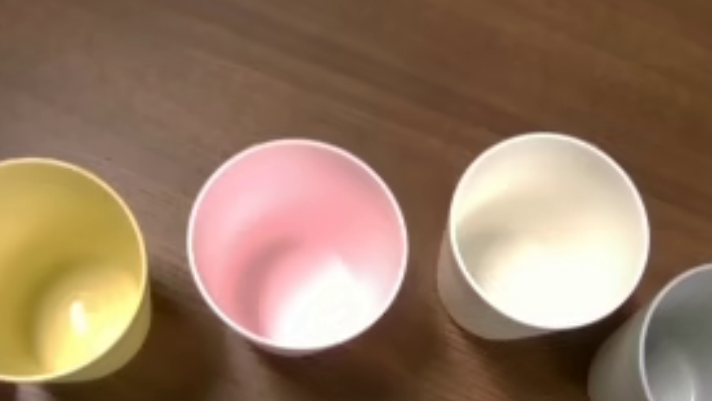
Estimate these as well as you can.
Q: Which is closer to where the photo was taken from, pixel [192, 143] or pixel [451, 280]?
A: pixel [451, 280]
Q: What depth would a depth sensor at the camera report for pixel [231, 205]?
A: roughly 12.7 in
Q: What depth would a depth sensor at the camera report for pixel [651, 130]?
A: roughly 16.5 in
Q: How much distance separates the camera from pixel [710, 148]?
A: roughly 16.5 in
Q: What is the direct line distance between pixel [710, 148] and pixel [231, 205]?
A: roughly 9.8 in
